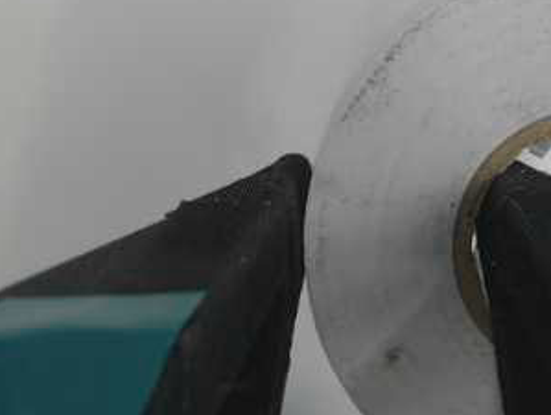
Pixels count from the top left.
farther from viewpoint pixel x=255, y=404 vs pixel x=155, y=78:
pixel x=155, y=78
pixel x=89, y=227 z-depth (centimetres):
23
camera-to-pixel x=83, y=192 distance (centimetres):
23
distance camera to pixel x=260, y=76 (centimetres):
22
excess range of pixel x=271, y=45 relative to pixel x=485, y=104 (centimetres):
9
